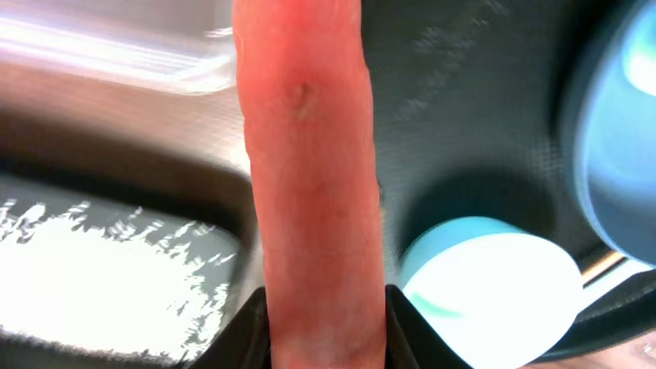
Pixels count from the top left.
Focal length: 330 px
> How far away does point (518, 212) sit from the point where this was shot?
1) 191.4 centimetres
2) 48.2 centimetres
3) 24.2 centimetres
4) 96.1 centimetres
3
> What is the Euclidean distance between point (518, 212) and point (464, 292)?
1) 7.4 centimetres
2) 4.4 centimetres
1
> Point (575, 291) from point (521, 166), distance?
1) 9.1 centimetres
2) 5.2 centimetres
1
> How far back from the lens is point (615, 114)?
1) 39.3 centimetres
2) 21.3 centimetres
2
